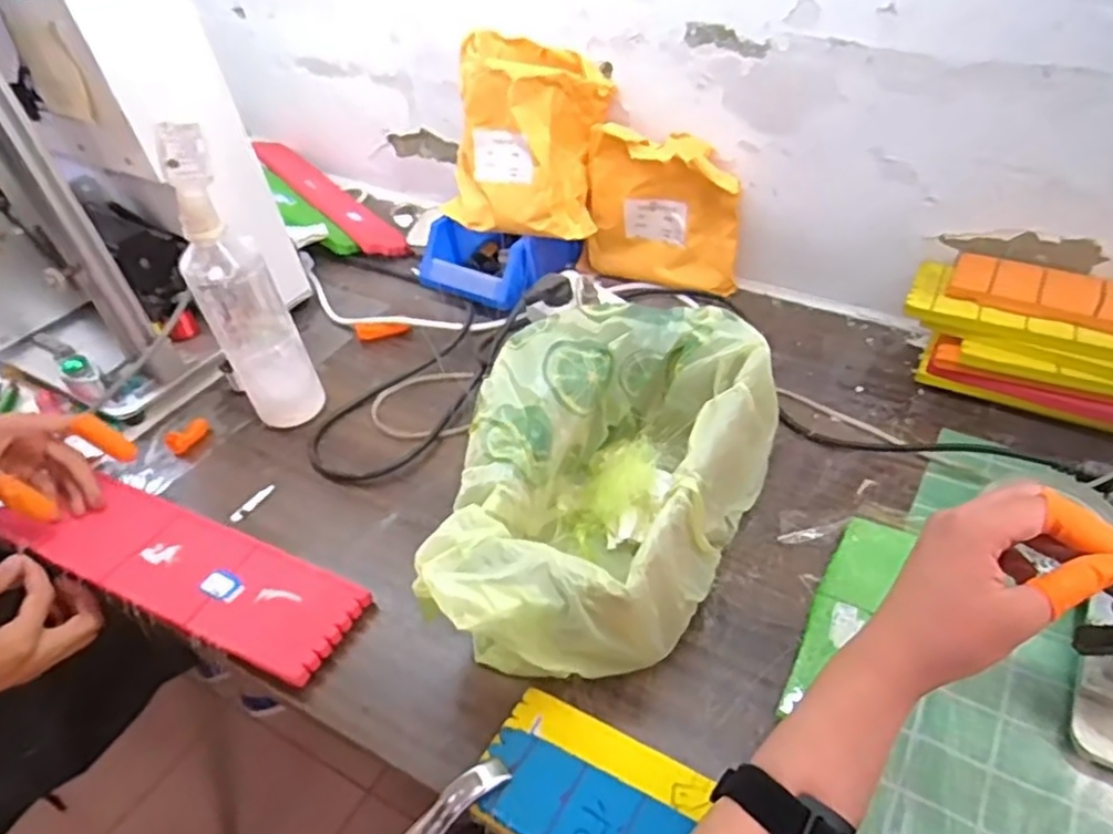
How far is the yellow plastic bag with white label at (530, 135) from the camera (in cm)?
77.3
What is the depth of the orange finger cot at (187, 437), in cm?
68.6
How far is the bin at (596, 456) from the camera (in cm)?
55.1
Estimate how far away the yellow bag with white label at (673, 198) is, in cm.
77.6
